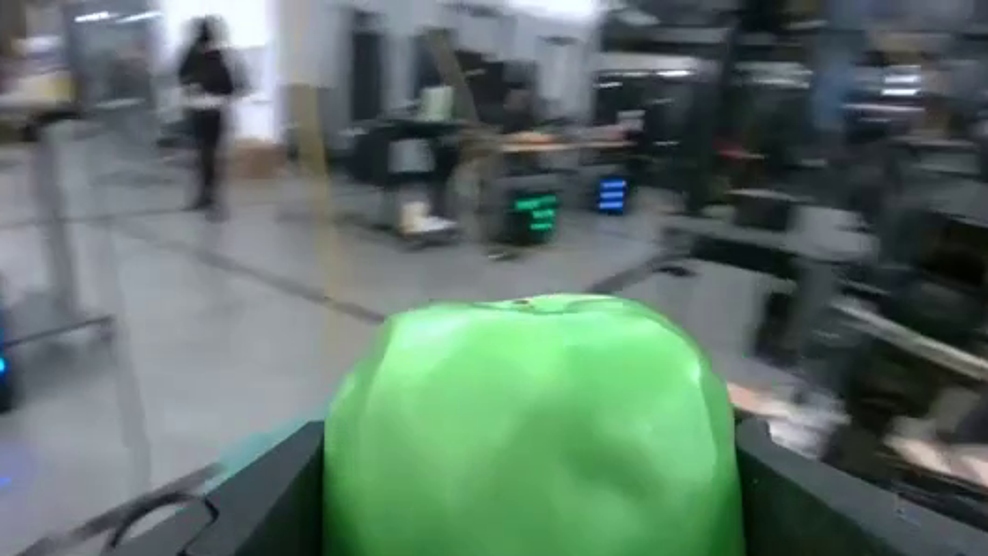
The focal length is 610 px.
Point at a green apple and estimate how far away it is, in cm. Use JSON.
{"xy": [534, 506], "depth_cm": 8.3}
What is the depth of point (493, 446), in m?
0.084
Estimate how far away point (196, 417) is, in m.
2.198
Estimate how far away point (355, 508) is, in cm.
8.7
